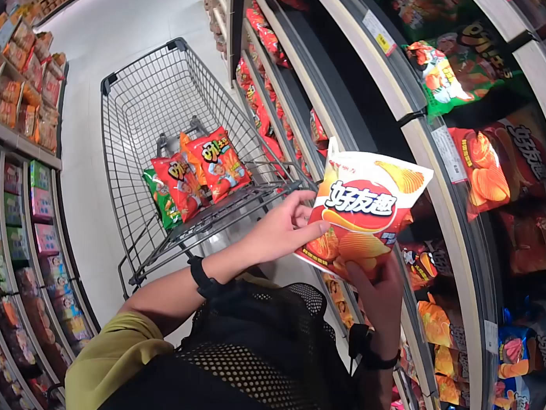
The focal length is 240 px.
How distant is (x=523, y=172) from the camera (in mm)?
215

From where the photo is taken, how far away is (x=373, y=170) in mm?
308

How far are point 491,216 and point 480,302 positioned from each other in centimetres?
17.3

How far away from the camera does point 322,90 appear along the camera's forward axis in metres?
0.60

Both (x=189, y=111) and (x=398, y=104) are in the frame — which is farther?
(x=189, y=111)

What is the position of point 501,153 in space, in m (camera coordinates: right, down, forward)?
(0.347, -0.083, 0.239)

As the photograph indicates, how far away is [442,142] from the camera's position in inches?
12.22

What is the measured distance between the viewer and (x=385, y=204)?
0.971 feet

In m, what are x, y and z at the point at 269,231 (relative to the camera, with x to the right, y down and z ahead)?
(-0.006, 0.038, 0.348)

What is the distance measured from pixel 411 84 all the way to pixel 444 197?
0.684ft

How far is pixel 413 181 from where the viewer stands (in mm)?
288

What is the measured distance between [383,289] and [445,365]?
0.56 meters

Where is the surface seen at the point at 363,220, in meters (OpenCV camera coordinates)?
(0.122, 0.021, 0.310)

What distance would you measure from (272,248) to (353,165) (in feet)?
0.53

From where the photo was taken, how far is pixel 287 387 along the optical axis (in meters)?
0.22

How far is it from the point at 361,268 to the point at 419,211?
0.35 meters

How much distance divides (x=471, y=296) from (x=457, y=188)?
202 millimetres

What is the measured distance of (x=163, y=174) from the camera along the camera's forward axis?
71.7 centimetres

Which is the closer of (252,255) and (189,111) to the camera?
(252,255)

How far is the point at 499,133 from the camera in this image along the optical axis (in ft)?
0.78
